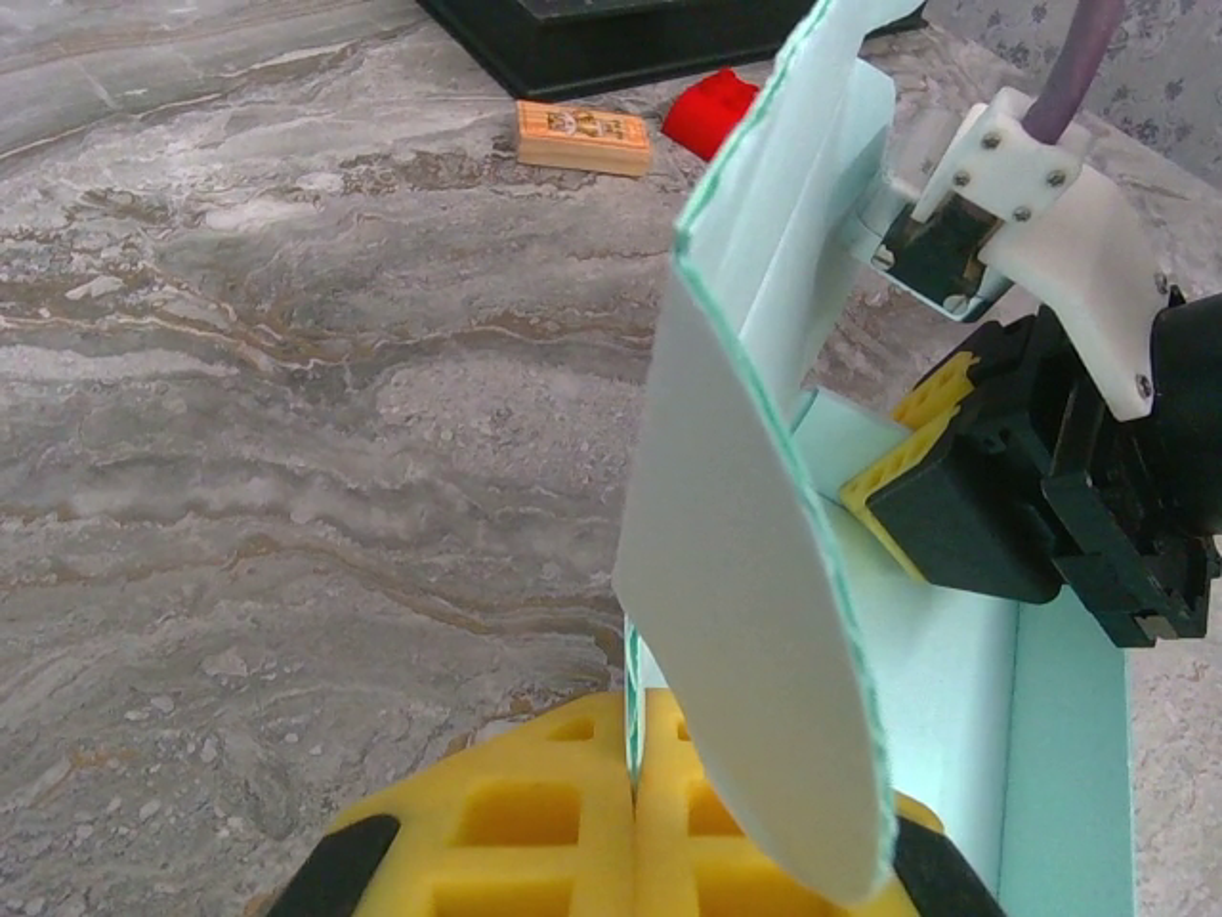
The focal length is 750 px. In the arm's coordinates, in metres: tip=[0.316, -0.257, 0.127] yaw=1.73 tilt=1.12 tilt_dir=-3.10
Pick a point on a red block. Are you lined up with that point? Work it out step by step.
Red block: at (707, 113)
Going straight down, the gripper lands at: (630, 741)
Gap right in the picture ≈ 0.059 m
Gap up in the picture ≈ 0.331 m
Picture right, in the arm's axes = (cos(yaw), sin(yaw)) = (cos(1.73), sin(1.73)) = (-0.159, 0.987)
Picture up, in the arm's axes = (-sin(yaw), cos(yaw)) = (-0.987, -0.159)
Move = gap right · picture right + gap up · picture up = 0.059 · (-0.159, 0.987) + 0.331 · (-0.987, -0.159) = (-0.336, 0.006) m
Target = tip + move = (0.316, -0.257) + (-0.336, 0.006) = (-0.020, -0.251) m
Distance to move = √((-0.336)² + 0.006²) = 0.336 m
Lined up (within 0.02 m)? 0.336 ≥ 0.02, so no
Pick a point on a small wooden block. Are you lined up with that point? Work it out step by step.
Small wooden block: at (558, 134)
Going straight down, the gripper lands at: (630, 741)
Gap right in the picture ≈ -0.012 m
Gap up in the picture ≈ 0.289 m
Picture right, in the arm's axes = (cos(yaw), sin(yaw)) = (cos(1.73), sin(1.73)) = (-0.159, 0.987)
Picture up, in the arm's axes = (-sin(yaw), cos(yaw)) = (-0.987, -0.159)
Move = gap right · picture right + gap up · picture up = -0.012 · (-0.159, 0.987) + 0.289 · (-0.987, -0.159) = (-0.283, -0.058) m
Target = tip + move = (0.316, -0.257) + (-0.283, -0.058) = (0.033, -0.315) m
Distance to move = √((-0.283)² + (-0.058)²) = 0.289 m
Lined up (within 0.02 m)? 0.289 ≥ 0.02, so no
